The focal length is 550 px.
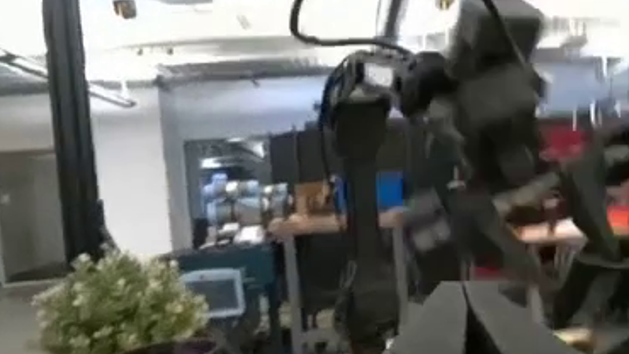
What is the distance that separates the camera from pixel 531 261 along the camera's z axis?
1.122 feet

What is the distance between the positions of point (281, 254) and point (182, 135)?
7.620 ft

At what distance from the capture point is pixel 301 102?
4948mm

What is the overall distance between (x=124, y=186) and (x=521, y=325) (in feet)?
16.647

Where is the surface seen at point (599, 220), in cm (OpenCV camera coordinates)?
(18.6, 2.8, 33.6)

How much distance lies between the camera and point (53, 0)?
0.810 metres

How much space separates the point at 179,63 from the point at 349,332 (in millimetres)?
4464

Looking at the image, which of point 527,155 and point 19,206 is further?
point 19,206

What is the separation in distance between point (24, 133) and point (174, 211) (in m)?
1.386

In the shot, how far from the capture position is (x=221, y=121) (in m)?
4.953

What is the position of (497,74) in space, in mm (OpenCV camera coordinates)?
(135, -76, 396)

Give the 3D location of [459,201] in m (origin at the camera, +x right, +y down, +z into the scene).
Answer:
(0.100, 0.017, 0.367)

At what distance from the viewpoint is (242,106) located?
4.959m

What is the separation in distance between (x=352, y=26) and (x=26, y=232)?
10.486ft

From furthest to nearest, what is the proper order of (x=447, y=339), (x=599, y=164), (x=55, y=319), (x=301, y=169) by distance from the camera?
(x=301, y=169)
(x=55, y=319)
(x=599, y=164)
(x=447, y=339)

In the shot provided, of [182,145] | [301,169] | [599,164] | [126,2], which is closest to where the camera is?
[599,164]

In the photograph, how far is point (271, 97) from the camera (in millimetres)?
4953

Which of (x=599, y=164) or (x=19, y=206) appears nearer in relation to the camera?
(x=599, y=164)

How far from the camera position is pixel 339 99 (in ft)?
2.308

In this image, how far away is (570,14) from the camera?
3.912 m

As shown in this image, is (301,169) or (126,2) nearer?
(301,169)

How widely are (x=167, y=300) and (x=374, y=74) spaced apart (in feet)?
1.124

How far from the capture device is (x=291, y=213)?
2.994 metres
